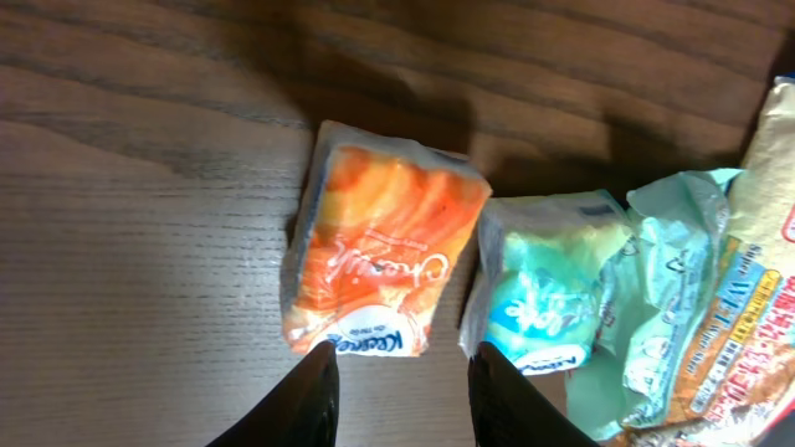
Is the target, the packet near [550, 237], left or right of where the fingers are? Right.
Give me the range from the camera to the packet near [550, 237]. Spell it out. Five inches.
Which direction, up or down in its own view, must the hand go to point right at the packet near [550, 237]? Up.
